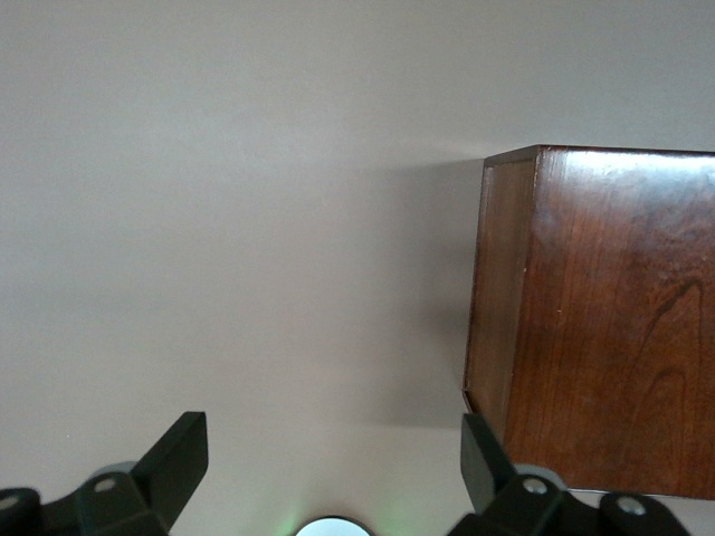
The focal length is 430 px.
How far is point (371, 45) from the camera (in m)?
0.569
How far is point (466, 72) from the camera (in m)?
0.569
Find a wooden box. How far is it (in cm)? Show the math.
Location: (604, 323)
Opposite edges: (587, 487), (599, 149)
Apparent size = √((599 − 587)² + (487 − 149)²) = 338 px
Physical size ≈ 33.7 cm
Distance = focal length × physical size / apparent size = 430 × 33.7 / 338 = 42.9 cm
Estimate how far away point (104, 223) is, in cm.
63.3
